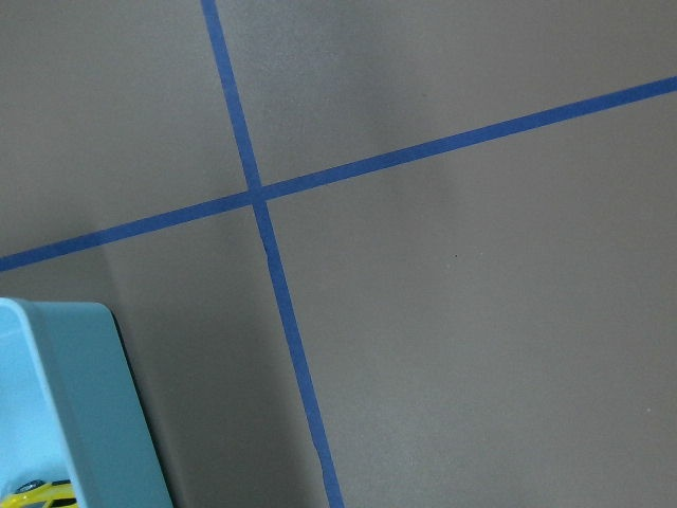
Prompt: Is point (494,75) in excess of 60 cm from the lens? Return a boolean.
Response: False

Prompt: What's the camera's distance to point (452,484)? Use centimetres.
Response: The depth is 34.6 cm.

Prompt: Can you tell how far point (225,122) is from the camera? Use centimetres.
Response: 35.5 cm, roughly.

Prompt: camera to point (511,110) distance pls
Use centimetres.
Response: Somewhere near 34.8 cm.

